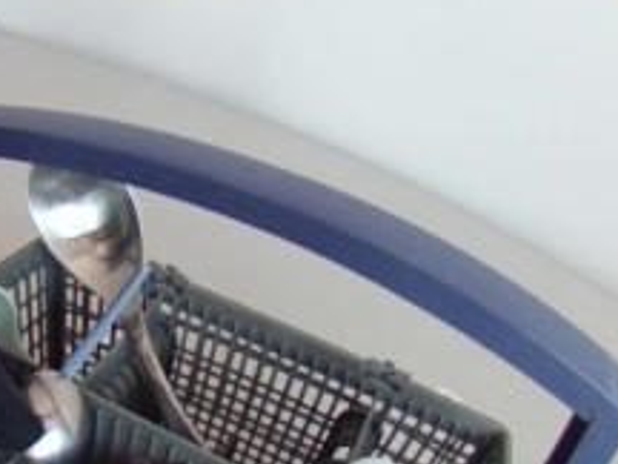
Q: Find the depth of the spot at pixel (x=127, y=264).
Options: 247 millimetres | 534 millimetres
A: 247 millimetres
Q: Which is farther from the spot the photo was taken from, the spot at pixel (x=542, y=21) or the spot at pixel (x=213, y=90)?
Options: the spot at pixel (x=542, y=21) | the spot at pixel (x=213, y=90)
A: the spot at pixel (x=213, y=90)
Q: Can you tell how far the spot at pixel (x=525, y=144) is from the camera?
Options: 1176 millimetres | 625 millimetres | 332 millimetres | 177 millimetres
A: 625 millimetres
Q: Give me the direct distance from the spot at pixel (x=127, y=264) to the spot at pixel (x=247, y=116).
Options: 246 millimetres | 123 millimetres | 491 millimetres
A: 491 millimetres
